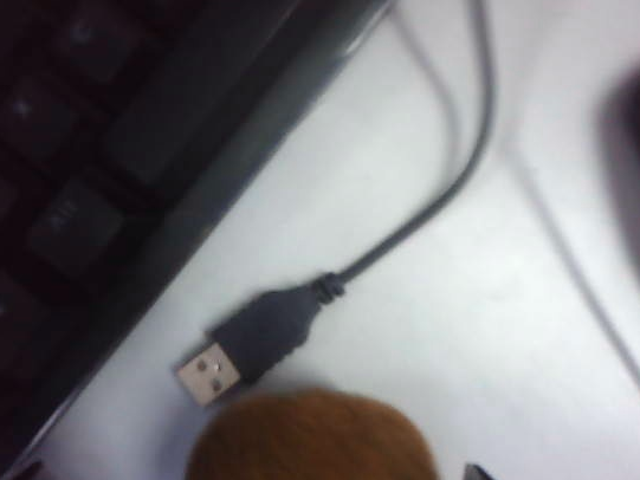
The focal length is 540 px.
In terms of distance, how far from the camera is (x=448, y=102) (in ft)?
0.463

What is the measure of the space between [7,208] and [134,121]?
30 mm

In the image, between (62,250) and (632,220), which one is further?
(632,220)

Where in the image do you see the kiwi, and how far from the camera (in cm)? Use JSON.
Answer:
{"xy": [314, 469], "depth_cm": 10.2}

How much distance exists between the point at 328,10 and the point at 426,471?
0.098m

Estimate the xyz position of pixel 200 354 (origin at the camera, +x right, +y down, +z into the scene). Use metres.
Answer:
(-0.030, 0.029, 0.134)

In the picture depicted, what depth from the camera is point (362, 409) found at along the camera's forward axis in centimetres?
11.5

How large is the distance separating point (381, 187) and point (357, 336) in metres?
0.039

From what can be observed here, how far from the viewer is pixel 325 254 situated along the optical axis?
5.42 inches

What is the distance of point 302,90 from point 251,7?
0.066ft

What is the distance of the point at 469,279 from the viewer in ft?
0.452

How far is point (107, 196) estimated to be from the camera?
10.6cm

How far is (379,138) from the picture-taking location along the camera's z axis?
14.0 cm

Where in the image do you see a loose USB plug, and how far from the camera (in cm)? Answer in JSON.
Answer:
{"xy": [238, 349], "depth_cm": 13.1}

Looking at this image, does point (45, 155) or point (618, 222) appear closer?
point (45, 155)

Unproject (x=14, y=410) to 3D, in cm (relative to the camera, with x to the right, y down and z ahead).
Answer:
(-6.6, 3.7, 11.4)

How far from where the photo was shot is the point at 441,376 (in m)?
0.136

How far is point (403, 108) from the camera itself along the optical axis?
0.462 ft

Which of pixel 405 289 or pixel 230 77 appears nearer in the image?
pixel 230 77
